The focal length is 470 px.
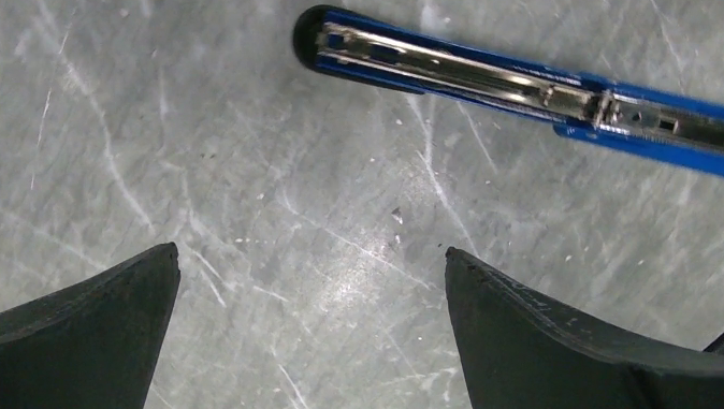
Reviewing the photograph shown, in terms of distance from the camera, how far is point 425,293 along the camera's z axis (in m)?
0.264

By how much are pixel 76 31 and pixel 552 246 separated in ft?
0.867

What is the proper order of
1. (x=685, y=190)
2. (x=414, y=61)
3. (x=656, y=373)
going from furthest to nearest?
1. (x=685, y=190)
2. (x=414, y=61)
3. (x=656, y=373)

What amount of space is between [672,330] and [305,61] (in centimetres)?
27.1

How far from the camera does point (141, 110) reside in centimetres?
21.3

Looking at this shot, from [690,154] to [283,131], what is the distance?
216 millimetres

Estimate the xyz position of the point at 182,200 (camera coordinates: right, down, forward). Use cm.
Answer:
(-9.1, -0.2, 22.9)

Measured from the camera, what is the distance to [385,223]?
0.813 ft

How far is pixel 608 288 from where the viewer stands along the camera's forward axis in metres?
0.279

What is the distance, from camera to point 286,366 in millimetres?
267

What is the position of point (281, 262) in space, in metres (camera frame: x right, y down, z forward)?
(-0.043, 0.031, 0.246)

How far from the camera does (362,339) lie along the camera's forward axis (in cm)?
26.7

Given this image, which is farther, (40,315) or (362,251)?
(362,251)

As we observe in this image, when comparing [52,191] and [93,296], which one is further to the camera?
[52,191]

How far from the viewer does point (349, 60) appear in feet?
0.698

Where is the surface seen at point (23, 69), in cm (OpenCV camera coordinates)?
(-15.6, -6.2, 20.0)

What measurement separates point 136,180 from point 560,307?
0.200 m

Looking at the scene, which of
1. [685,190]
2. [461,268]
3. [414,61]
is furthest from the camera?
[685,190]

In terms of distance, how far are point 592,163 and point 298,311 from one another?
6.97 inches

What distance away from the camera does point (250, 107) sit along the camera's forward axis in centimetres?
22.0

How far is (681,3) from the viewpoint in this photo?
23.4cm

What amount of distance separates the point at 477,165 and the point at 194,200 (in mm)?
146

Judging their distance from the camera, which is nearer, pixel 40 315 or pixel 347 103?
pixel 40 315
